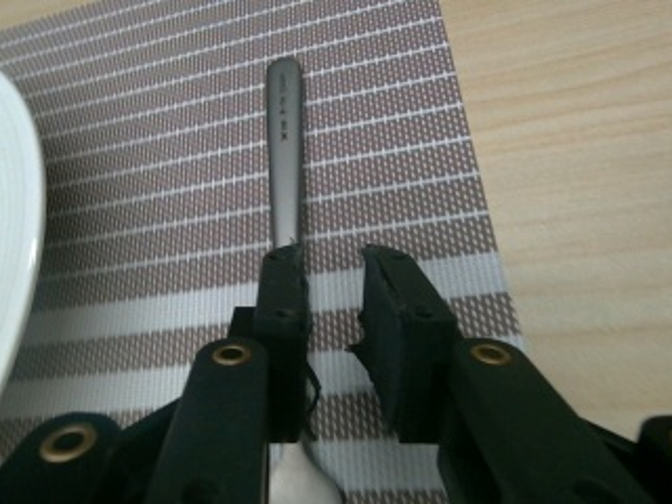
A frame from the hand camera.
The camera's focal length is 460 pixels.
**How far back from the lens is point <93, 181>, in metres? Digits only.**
0.162

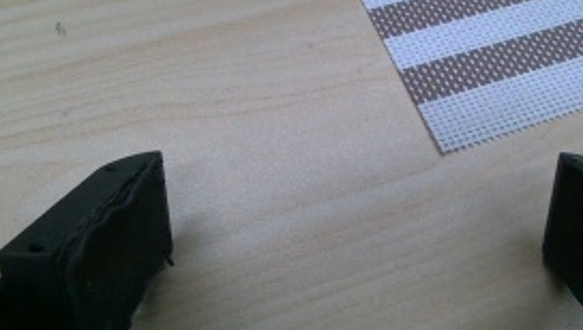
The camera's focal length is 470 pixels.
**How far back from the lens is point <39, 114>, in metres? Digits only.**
0.121

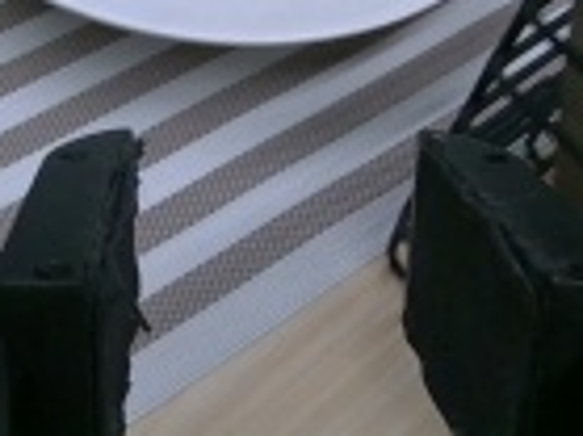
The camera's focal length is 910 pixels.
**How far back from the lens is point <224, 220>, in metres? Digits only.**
0.260

